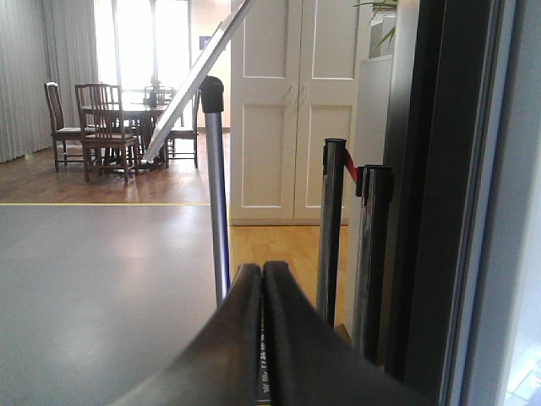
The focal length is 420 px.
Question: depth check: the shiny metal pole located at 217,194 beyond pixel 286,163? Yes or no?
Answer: No.

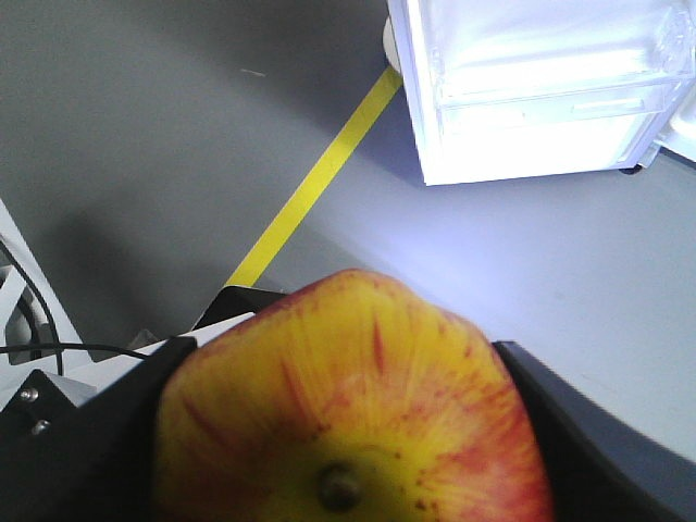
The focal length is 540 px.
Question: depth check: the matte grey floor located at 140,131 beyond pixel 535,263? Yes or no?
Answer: Yes.

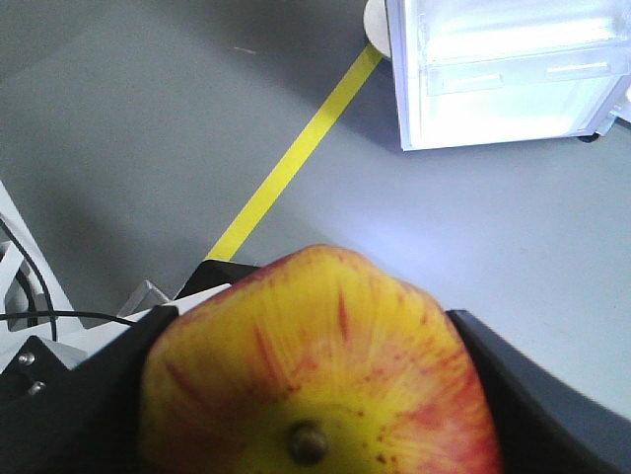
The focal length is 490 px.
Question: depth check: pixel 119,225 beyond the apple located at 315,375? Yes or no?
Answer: Yes.

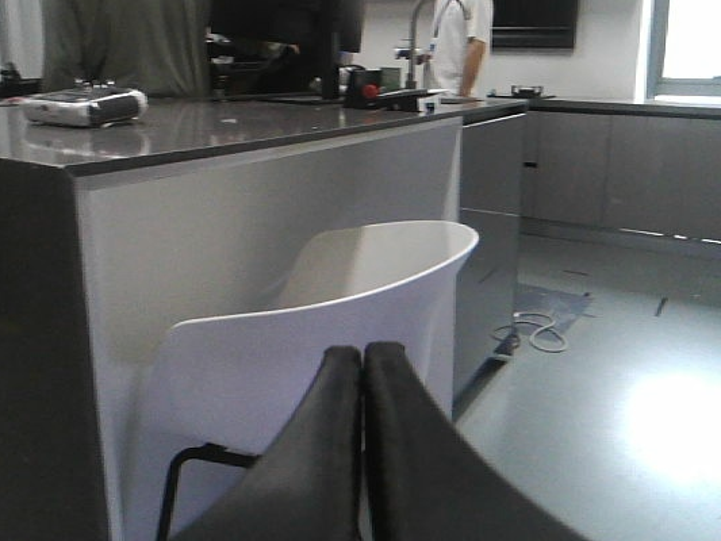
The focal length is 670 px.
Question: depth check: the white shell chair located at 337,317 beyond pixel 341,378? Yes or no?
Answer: Yes.

